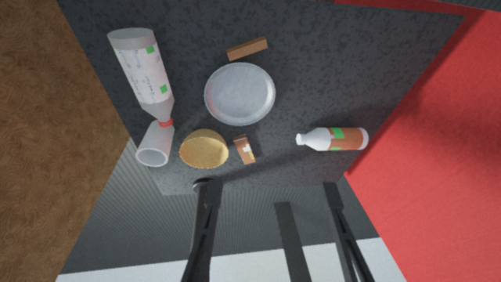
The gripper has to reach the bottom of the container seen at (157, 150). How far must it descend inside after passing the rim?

8.9 cm

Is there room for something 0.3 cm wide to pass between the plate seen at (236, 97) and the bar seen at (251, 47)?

yes

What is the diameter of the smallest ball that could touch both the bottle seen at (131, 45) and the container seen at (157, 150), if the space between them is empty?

1.4 cm

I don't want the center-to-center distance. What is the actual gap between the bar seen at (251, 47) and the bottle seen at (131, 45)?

11.5 cm

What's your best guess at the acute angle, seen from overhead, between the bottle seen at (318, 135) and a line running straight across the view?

6°

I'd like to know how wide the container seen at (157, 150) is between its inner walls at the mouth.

5.4 cm

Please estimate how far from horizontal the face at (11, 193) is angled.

90°

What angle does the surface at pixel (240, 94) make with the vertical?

90°

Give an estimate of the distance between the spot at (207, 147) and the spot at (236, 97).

18.2 cm

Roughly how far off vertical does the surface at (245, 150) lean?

89°

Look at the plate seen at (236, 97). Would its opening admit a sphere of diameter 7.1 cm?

yes

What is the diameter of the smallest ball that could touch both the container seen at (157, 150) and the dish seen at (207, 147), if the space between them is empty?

2.2 cm

